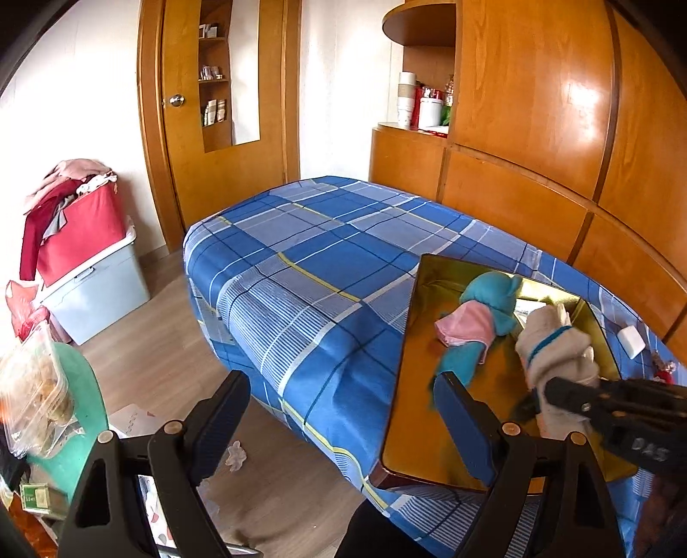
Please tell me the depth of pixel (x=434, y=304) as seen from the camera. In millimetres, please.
317
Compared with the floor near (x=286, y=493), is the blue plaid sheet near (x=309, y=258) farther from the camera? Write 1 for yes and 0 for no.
0
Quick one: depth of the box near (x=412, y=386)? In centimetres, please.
18.3
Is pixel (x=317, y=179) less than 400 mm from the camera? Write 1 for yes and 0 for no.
0
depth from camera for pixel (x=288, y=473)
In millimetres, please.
595
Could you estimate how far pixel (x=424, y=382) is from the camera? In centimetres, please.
18.9
